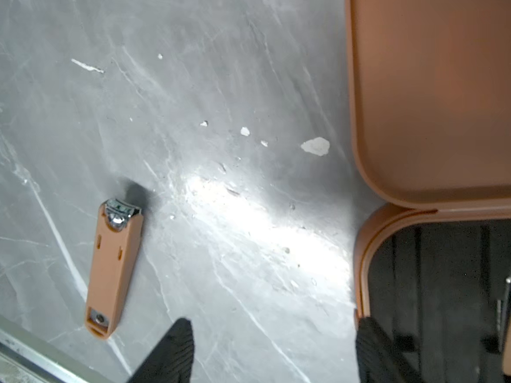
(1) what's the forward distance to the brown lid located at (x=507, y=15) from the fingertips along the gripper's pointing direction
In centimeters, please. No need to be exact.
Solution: Roughly 6 centimeters.
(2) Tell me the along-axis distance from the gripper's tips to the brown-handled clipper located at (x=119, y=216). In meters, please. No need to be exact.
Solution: Roughly 0.07 meters.
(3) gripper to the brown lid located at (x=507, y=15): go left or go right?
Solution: Right.
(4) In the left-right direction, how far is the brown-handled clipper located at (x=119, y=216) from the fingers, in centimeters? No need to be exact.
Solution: 8 centimeters to the left.
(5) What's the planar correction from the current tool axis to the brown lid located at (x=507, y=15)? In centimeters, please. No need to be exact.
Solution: 9 centimeters to the right; 9 centimeters up.
